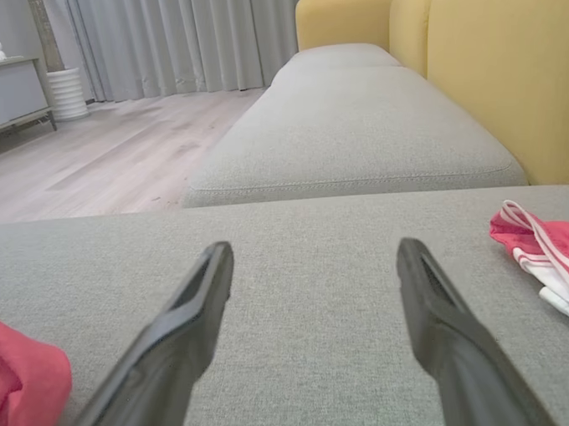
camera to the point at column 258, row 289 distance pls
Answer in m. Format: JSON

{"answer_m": 0.303}

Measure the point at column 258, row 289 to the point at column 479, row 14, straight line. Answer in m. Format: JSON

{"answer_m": 0.892}

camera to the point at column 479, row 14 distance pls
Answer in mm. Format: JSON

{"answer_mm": 890}

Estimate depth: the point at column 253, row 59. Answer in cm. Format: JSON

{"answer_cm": 370.7}

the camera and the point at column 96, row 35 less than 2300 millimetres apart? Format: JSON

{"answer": false}

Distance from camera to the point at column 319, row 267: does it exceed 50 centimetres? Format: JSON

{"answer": false}

